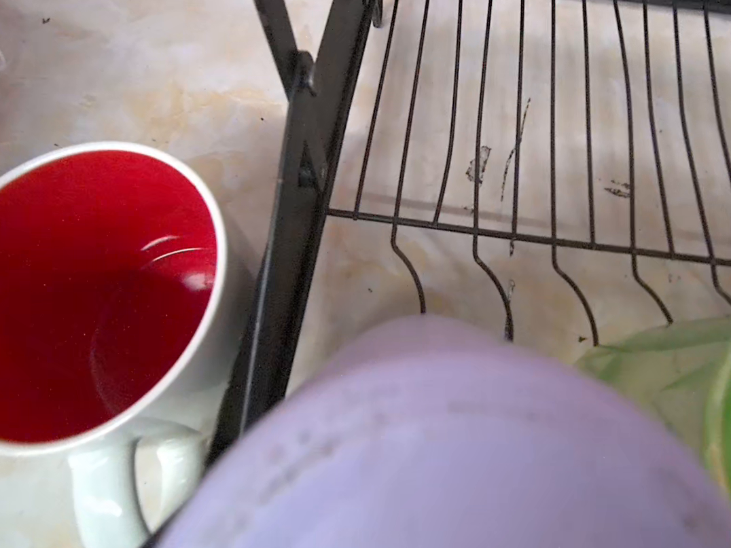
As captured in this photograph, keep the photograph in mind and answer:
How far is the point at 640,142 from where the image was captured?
0.728 ft

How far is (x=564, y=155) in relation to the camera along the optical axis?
22.2 cm

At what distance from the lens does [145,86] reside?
10.49 inches

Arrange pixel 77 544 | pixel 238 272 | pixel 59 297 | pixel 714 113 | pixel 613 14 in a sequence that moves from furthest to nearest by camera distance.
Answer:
pixel 613 14 → pixel 714 113 → pixel 77 544 → pixel 59 297 → pixel 238 272

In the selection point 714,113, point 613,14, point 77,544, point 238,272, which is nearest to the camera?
point 238,272

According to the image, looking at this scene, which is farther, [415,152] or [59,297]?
[415,152]

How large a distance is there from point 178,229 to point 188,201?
0.089 feet

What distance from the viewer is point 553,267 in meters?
0.203

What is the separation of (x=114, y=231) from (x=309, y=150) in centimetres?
8.5

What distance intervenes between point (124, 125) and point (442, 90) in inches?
6.77

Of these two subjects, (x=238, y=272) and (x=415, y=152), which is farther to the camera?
(x=415, y=152)

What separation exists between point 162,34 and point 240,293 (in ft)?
0.679

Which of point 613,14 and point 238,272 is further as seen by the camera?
point 613,14

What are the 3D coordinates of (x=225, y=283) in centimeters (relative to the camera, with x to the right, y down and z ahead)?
(-3.9, 0.2, 13.8)

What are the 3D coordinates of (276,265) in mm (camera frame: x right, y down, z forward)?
(-25, -3, 141)

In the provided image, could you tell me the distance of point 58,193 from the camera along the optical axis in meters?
0.164

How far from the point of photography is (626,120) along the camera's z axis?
227 millimetres

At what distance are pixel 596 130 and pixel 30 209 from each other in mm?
245

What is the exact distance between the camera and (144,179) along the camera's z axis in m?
0.166

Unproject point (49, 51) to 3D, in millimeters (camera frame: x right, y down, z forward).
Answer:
(-177, -119, 277)

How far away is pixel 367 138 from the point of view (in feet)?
0.788

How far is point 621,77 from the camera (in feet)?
0.778

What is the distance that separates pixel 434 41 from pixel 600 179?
0.397 ft
